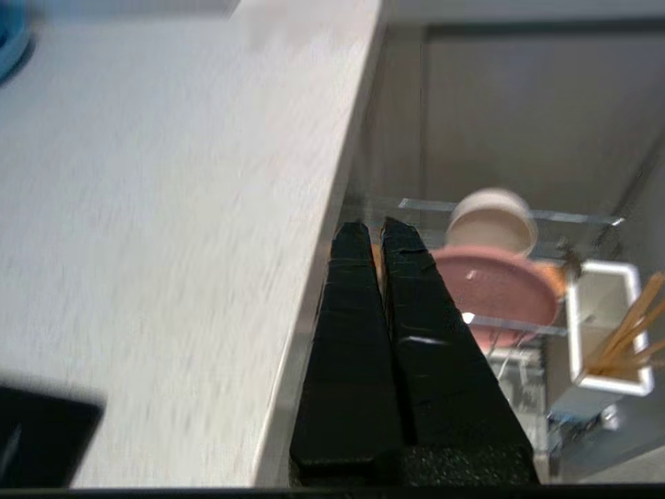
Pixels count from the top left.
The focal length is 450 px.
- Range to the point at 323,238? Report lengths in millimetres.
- 309 millimetres
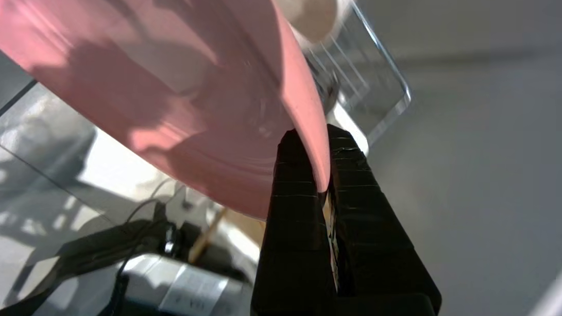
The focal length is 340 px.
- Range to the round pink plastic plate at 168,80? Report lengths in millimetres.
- 195 millimetres
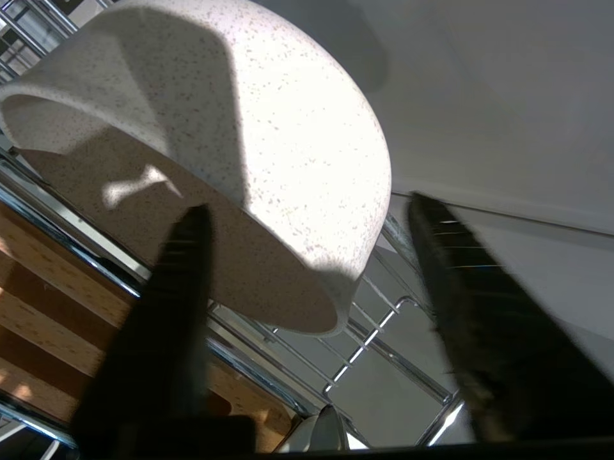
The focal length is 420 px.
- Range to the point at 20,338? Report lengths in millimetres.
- 117 millimetres
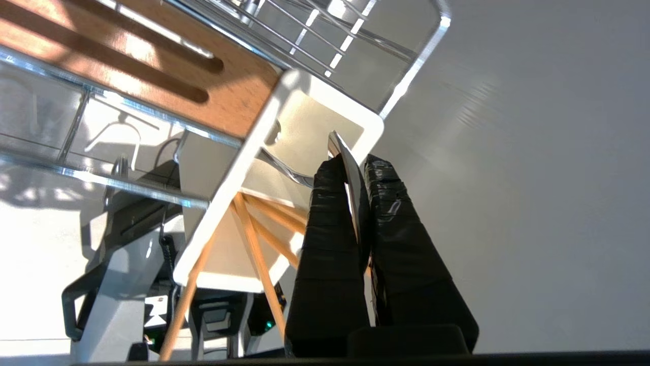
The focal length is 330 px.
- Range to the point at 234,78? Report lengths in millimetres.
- 167 millimetres
